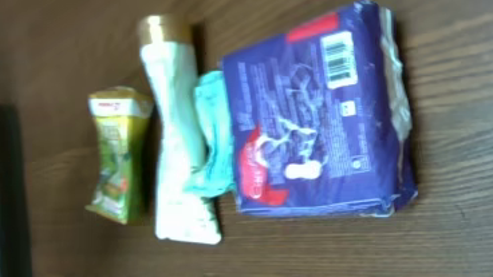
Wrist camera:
Which direction, left or right as seen in the image, should the purple pack be nudged to get it closer to the green packet at x=121, y=106?
[A] right
[B] left
Answer: B
If an ultrasonic sensor beside the lens pinged both, which echo would return last: the green packet at x=121, y=106 or the purple pack?
[A] the green packet
[B] the purple pack
Answer: A
With x increasing toward the image's left edge, which of the green packet at x=121, y=106 or the purple pack has the larger x?
[A] the purple pack
[B] the green packet
Answer: B
